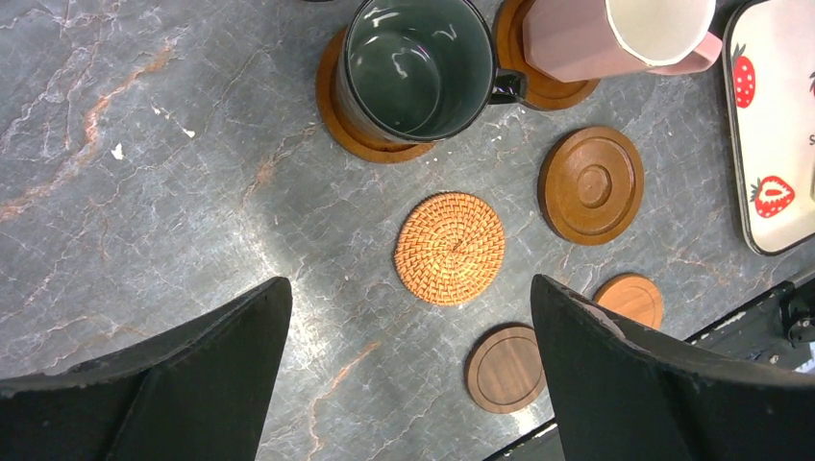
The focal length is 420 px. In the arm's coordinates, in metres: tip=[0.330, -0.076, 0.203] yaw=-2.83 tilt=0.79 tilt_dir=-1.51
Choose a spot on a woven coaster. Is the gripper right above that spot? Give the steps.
Woven coaster: pixel (448, 256)
Spot straight below the gripper: (352, 225)
Offset right in the picture ≈ 0.081 m
Offset up in the picture ≈ -0.028 m
Picture right, in the arm's axes = (cos(yaw), sin(yaw)) = (cos(-2.83), sin(-2.83)) = (-0.952, -0.307)
Picture up, in the arm's axes = (-sin(yaw), cos(yaw)) = (0.307, -0.952)
Move = offset right × picture right + offset up × picture up = 0.081 × (-0.952, -0.307) + (-0.028) × (0.307, -0.952) = (-0.086, 0.002) m
Target = tip + move = (0.330, -0.076) + (-0.086, 0.002) = (0.244, -0.074) m
Distance to move = √((-0.086)² + 0.002²) = 0.086 m
Lined up (within 0.02 m)? 0.086 ≥ 0.02, so no
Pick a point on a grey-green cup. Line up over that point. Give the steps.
Grey-green cup: pixel (420, 76)
Spot straight below the gripper: (352, 225)
Offset right in the picture ≈ 0.053 m
Offset up in the picture ≈ 0.115 m
Picture right, in the arm's axes = (cos(yaw), sin(yaw)) = (cos(-2.83), sin(-2.83)) = (-0.952, -0.307)
Picture up, in the arm's axes = (-sin(yaw), cos(yaw)) = (0.307, -0.952)
Move = offset right × picture right + offset up × picture up = 0.053 × (-0.952, -0.307) + 0.115 × (0.307, -0.952) = (-0.015, -0.126) m
Target = tip + move = (0.330, -0.076) + (-0.015, -0.126) = (0.315, -0.202) m
Distance to move = √((-0.015)² + (-0.126)²) = 0.127 m
Already lined up (within 0.02 m)? 0.127 ≥ 0.02, so no
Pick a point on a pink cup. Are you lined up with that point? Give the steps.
Pink cup: pixel (592, 38)
Spot straight below the gripper: (352, 225)
Offset right in the picture ≈ 0.139 m
Offset up in the picture ≈ 0.123 m
Picture right, in the arm's axes = (cos(yaw), sin(yaw)) = (cos(-2.83), sin(-2.83)) = (-0.952, -0.307)
Picture up, in the arm's axes = (-sin(yaw), cos(yaw)) = (0.307, -0.952)
Move = offset right × picture right + offset up × picture up = 0.139 × (-0.952, -0.307) + 0.123 × (0.307, -0.952) = (-0.095, -0.160) m
Target = tip + move = (0.330, -0.076) + (-0.095, -0.160) = (0.235, -0.236) m
Distance to move = √((-0.095)² + (-0.160)²) = 0.186 m
Lined up (within 0.02 m)? 0.186 ≥ 0.02, so no
